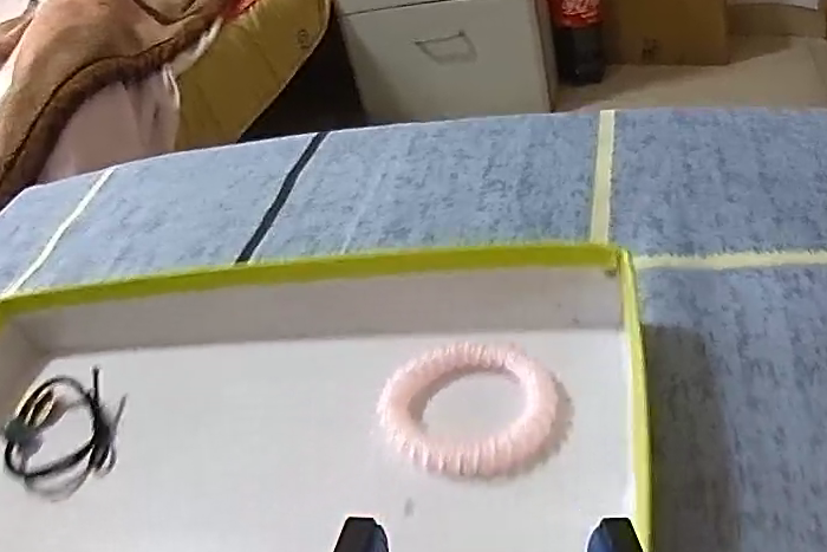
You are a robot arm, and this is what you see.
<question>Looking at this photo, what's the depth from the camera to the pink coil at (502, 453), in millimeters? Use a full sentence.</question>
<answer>The z-distance from the camera to the pink coil at (502, 453) is 208 mm.</answer>
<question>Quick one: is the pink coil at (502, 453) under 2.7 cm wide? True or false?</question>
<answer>False</answer>
